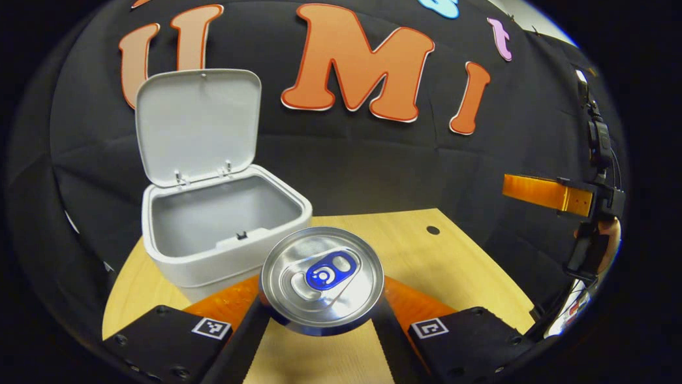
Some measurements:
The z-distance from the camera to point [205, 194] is 31 centimetres.
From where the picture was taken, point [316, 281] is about 10 centimetres away.
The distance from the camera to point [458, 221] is 87 centimetres.
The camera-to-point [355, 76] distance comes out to 39 centimetres.
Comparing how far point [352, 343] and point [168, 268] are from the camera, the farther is point [352, 343].
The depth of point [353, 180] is 58 centimetres.
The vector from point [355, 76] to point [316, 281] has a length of 44 centimetres.
